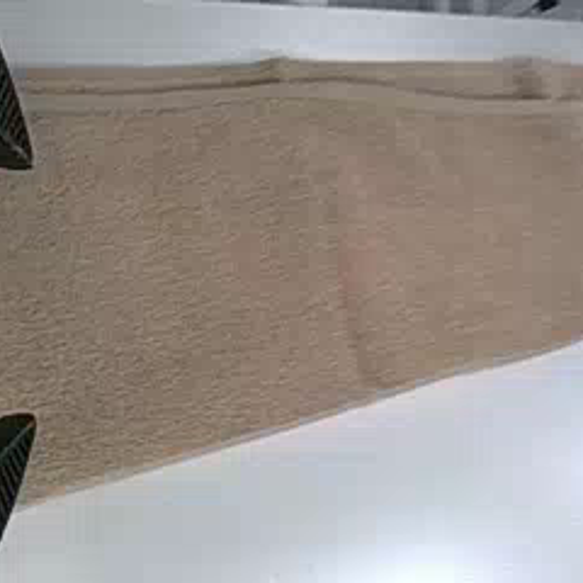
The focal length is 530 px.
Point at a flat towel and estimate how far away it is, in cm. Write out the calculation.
Position in the image: (227, 265)
Opposite edges: (263, 61), (274, 428)
Size in the image = √((274 − 263)² + (428 − 61)²) = 367 px
Physical size ≈ 17.8 cm
Depth = focal length × physical size / size in the image = 530 × 17.8 / 367 = 25.7 cm
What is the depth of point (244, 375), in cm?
23.5
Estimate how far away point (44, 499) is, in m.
0.197
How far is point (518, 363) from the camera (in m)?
0.305
